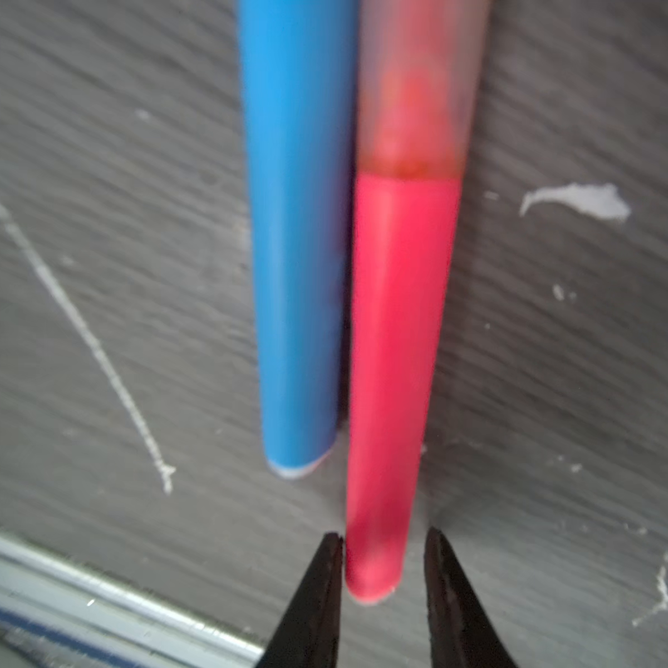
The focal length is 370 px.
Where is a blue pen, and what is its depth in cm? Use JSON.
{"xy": [296, 35], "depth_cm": 4.3}
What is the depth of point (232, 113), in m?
0.060
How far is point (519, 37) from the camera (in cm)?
5.0
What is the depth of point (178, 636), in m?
0.155
